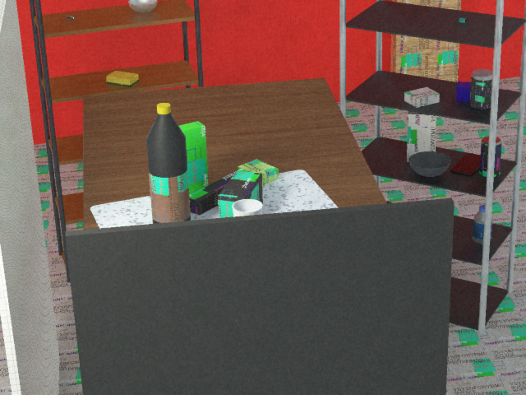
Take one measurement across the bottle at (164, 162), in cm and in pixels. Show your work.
Physical size ≈ 8.6 cm
Edges: (148, 164), (186, 161)
Size in pixels = √((186 − 148)² + (164 − 161)²) = 38 px
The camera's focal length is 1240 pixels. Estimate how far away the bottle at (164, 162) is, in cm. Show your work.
Distance = focal length × physical size ÷ size in pixels = 1240 × 8.6 ÷ 38 = 280.6 cm
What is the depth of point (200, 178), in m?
3.016
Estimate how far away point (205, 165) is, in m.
3.009
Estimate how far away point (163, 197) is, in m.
2.791
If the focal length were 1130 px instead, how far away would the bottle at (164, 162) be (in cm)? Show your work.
Distance = focal length × physical size ÷ size in pixels = 1130 × 8.6 ÷ 38 = 255.7 cm
